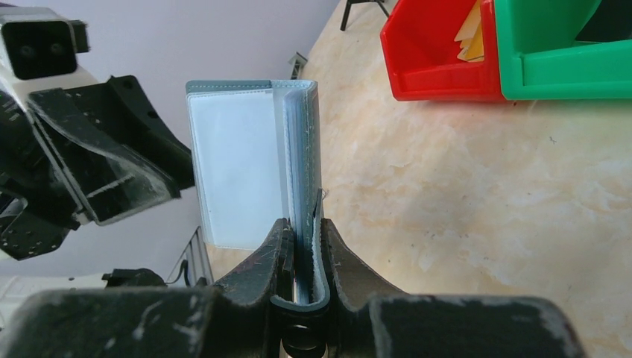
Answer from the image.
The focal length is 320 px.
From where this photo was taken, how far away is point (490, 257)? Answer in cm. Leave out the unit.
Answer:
21.3
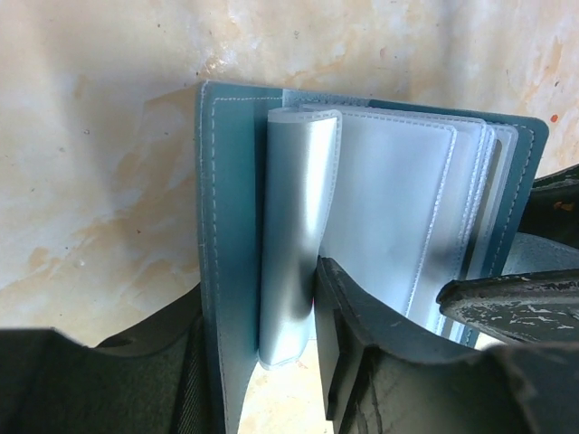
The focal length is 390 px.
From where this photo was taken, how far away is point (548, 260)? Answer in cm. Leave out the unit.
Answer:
15.0
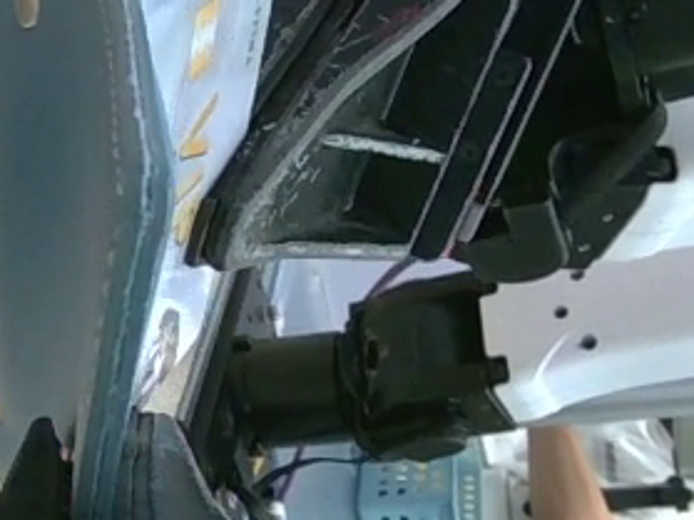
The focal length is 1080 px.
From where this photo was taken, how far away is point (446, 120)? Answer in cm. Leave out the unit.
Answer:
24.4
